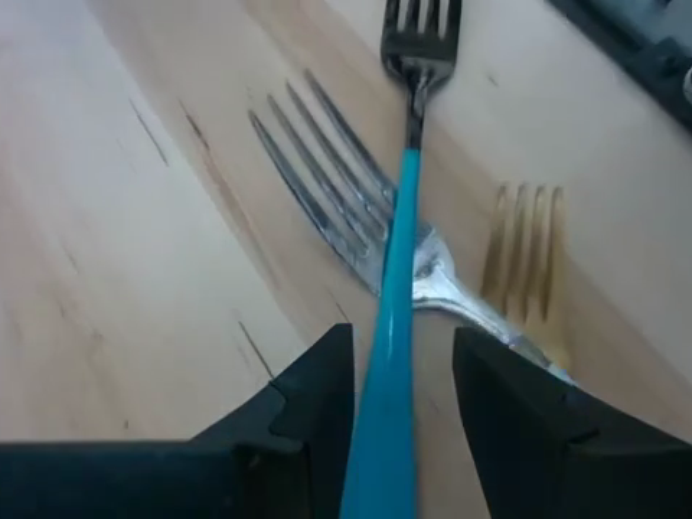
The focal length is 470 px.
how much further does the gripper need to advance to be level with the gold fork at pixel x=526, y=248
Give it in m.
0.03 m
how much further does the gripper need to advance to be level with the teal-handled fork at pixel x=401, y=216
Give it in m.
0.03 m
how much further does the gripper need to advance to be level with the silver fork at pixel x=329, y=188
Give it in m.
0.04 m
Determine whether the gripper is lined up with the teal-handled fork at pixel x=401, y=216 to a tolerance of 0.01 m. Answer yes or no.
no
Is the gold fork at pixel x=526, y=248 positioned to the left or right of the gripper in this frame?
right
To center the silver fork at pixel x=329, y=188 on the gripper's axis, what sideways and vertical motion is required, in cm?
left: 2 cm; up: 3 cm
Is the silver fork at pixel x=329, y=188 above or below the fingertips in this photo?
above
